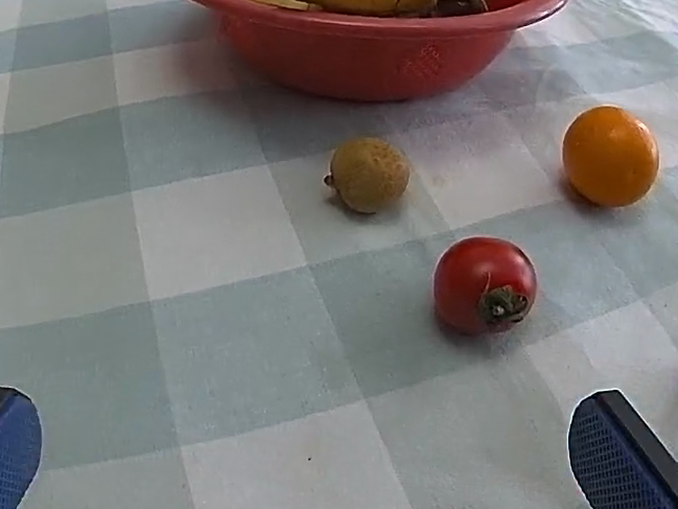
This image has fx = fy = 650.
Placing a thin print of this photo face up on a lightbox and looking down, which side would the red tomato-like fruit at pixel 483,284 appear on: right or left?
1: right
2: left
1: right
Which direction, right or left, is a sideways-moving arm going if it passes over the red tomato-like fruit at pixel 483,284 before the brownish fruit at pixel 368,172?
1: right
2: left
2: left
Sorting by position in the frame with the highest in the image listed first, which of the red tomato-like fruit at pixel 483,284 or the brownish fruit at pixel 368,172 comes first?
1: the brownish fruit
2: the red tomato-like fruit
1: the brownish fruit
